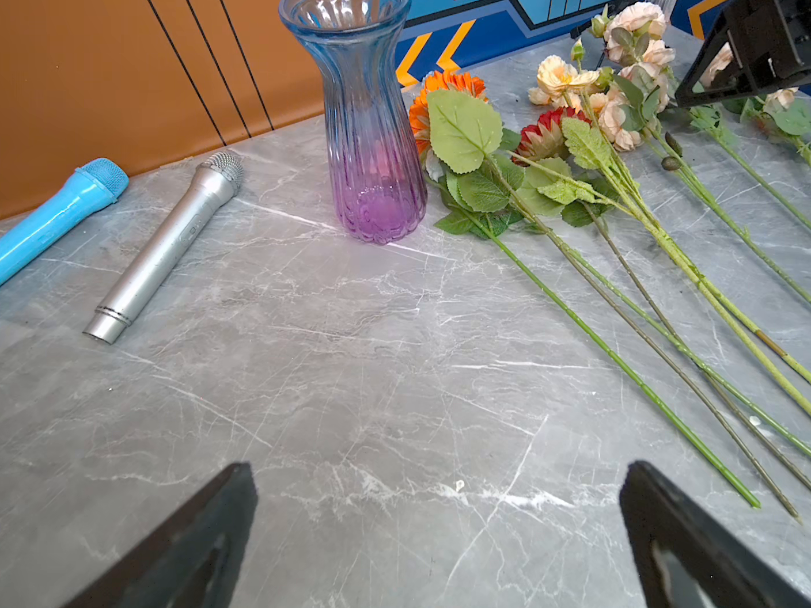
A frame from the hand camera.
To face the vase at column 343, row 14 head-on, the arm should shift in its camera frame up.
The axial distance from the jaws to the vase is 314 millimetres.
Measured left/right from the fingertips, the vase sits 81 millimetres to the left.
